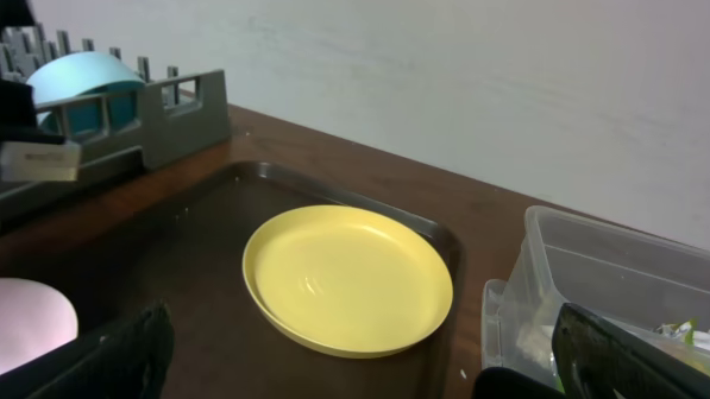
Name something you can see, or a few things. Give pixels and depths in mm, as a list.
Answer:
- plate (346, 278): 353 mm

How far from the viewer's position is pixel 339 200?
1.525 feet

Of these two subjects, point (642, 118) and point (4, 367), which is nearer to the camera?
point (4, 367)

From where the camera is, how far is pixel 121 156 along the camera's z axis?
415 millimetres

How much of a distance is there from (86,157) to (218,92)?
19.5 cm

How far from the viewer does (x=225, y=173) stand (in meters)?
0.47

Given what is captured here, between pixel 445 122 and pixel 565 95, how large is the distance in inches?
6.45

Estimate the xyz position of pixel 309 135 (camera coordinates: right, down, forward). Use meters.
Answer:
(-0.073, -0.104, 0.629)

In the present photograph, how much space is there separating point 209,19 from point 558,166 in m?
0.60

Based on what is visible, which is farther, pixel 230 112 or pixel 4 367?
pixel 230 112

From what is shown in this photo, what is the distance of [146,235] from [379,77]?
392mm

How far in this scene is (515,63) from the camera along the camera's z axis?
0.52 m

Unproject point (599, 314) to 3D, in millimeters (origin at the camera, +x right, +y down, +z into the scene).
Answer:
(226, 106, 351)

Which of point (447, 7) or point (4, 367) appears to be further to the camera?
point (447, 7)

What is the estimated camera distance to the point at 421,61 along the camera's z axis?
1.824ft

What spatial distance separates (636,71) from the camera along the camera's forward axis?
474 millimetres

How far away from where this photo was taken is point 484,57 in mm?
526

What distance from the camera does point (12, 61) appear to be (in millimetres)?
559
